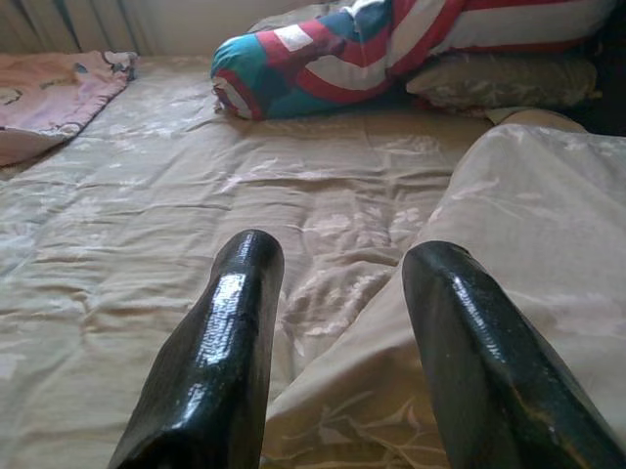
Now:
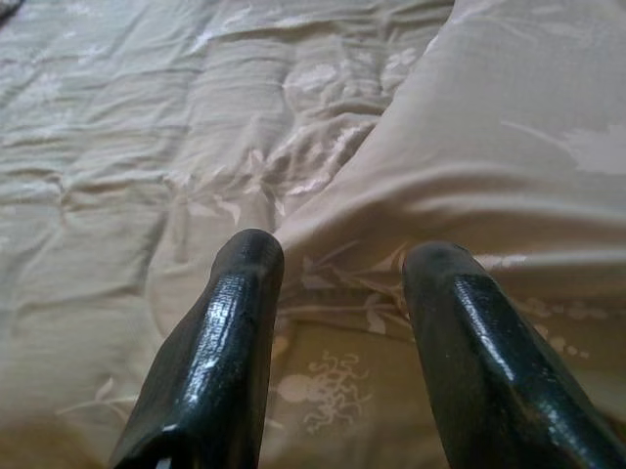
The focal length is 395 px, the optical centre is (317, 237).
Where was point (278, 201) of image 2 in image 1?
[297, 340]
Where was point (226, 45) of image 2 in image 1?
[253, 188]
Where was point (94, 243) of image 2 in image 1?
[112, 368]
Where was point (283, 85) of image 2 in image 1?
[302, 229]
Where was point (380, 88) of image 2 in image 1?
[389, 240]
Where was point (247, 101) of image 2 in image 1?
hidden
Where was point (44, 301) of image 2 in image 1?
[51, 429]
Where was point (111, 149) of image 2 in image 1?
[140, 274]
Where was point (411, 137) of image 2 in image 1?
hidden
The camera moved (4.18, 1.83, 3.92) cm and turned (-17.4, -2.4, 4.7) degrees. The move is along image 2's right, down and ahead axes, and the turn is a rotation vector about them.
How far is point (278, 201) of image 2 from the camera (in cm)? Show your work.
Same point in image 1: (297, 340)
Lens distortion: small
With the camera's turn undone = (297, 340) rotated by (17.4, 2.4, -4.7) degrees = (317, 218)
Shift in x = 317 − 278 = 39 px
Pixels from centre = 317 − 317 = 0 px
Depth = (focal length × move right − pixels from centre × move ahead) ÷ shift = (395 × 4.18 − 0 × 3.92) ÷ 39 = (1651.1 − 0) ÷ 39 = 1651.1 ÷ 39 = 42.3 cm
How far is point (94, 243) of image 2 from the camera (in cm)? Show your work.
Same point in image 1: (112, 368)
Lens distortion: small
With the camera's turn undone = (112, 368) rotated by (17.4, 2.4, -4.7) degrees = (149, 257)
Shift in x = 149 − 94 = 55 px
Pixels from centre = 149 − 317 = -168 px
Depth = (focal length × move right − pixels from centre × move ahead) ÷ shift = (395 × 4.18 − (-168) × 3.92) ÷ 55 = (1651.1 − (-658.56)) ÷ 55 = 2309.66 ÷ 55 = 42.0 cm
